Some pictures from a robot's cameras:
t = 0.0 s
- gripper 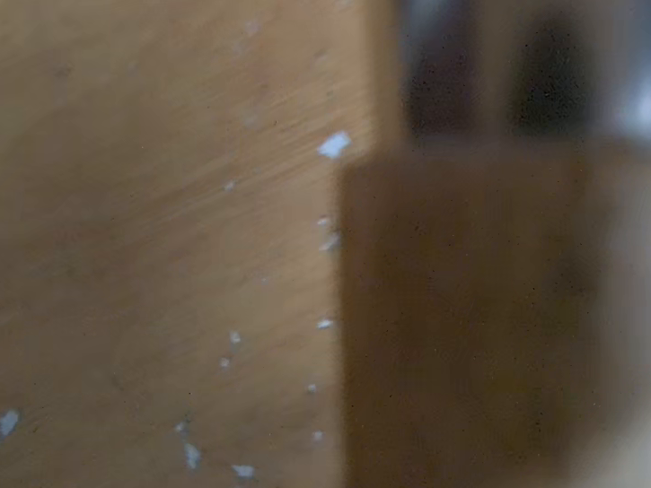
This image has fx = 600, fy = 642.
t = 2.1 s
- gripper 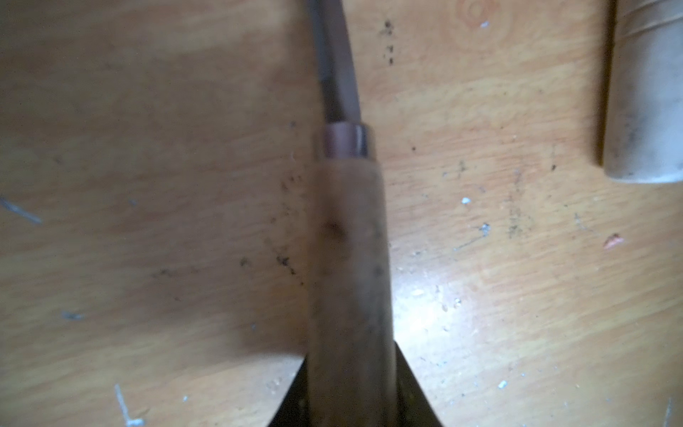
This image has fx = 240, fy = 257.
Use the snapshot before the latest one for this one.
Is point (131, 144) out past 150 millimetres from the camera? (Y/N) Y
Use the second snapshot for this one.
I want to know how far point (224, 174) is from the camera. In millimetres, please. approx. 79 millimetres
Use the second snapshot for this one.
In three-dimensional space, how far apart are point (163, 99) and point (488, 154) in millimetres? approx. 111 millimetres
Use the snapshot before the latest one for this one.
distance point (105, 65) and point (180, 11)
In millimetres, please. approx. 24 millimetres
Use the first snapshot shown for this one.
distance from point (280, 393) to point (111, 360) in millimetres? approx. 42 millimetres
